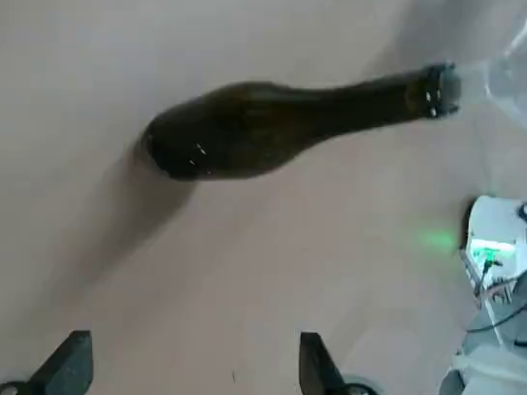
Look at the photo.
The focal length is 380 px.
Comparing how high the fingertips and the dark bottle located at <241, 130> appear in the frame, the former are lower.
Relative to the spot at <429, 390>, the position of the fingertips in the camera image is higher.
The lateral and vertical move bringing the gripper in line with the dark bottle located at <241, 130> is 24 millimetres right and 101 millimetres up.
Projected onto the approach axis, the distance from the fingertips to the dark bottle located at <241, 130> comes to 163 millimetres.
